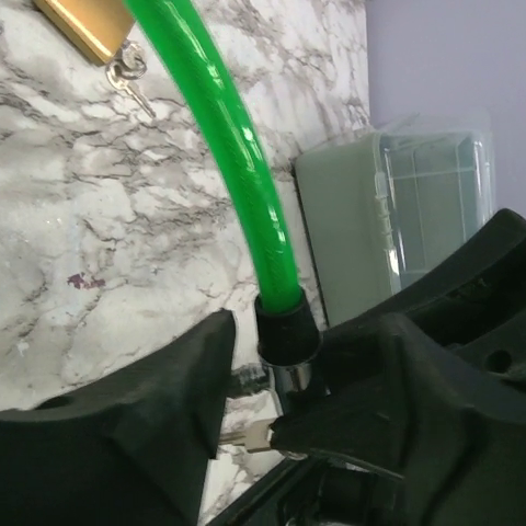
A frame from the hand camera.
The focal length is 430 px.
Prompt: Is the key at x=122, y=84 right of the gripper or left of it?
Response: Should be left.

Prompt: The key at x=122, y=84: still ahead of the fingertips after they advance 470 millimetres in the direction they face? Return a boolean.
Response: False

